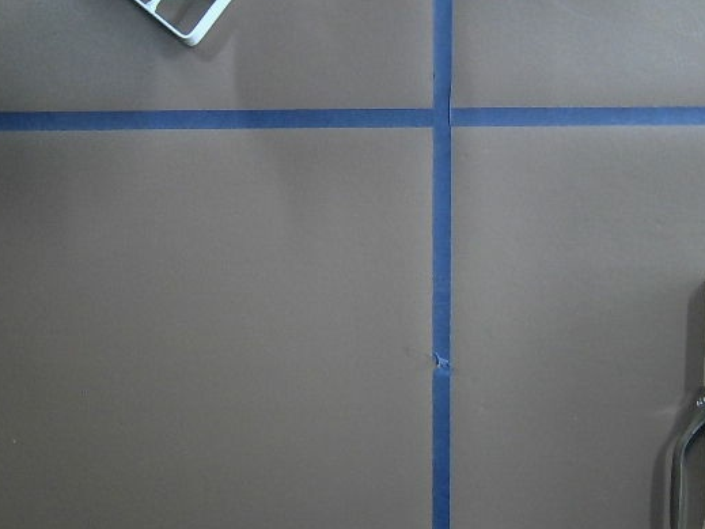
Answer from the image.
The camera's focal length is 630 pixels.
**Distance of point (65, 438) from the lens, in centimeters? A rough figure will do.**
About 33 cm.

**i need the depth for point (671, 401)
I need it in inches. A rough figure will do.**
It's about 14 in away.

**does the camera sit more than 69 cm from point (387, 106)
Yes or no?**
no

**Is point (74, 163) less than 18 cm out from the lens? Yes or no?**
no

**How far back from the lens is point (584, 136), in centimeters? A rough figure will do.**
34 cm.

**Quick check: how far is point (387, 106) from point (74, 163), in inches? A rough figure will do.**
~7 in

